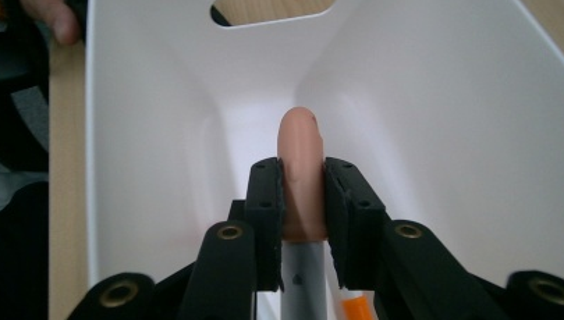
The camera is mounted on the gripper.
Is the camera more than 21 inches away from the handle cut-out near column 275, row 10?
No
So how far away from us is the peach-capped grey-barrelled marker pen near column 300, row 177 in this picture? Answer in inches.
About 3.9 inches
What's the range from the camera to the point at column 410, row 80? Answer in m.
About 0.213 metres
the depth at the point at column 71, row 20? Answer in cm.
About 21.6 centimetres
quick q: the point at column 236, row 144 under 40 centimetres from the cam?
Yes
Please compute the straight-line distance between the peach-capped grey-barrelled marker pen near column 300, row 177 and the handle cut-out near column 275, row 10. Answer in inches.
About 11.3 inches
